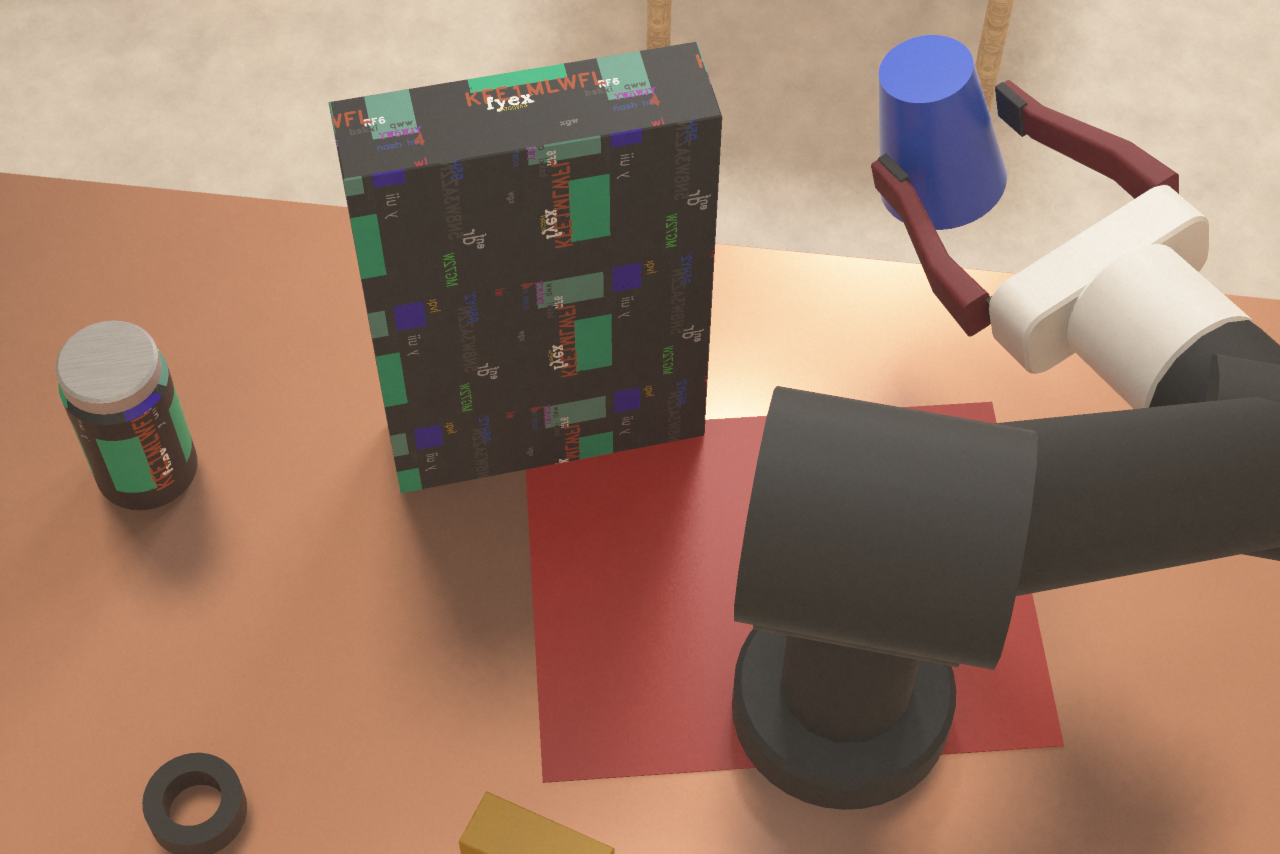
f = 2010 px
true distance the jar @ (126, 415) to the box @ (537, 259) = 26.0 centimetres
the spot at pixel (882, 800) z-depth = 111.1 centimetres
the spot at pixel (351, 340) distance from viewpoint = 129.5 centimetres
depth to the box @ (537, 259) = 107.1 centimetres
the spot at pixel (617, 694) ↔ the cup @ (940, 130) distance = 36.8 centimetres
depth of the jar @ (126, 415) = 114.0 centimetres
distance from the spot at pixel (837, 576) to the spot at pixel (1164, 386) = 31.6 centimetres
